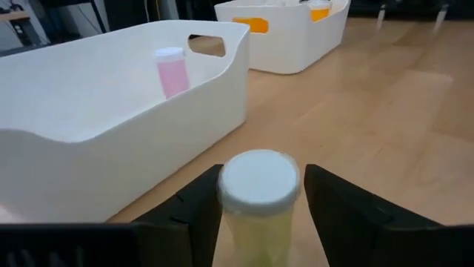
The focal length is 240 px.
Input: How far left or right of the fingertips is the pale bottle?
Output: 0.004 m to the left
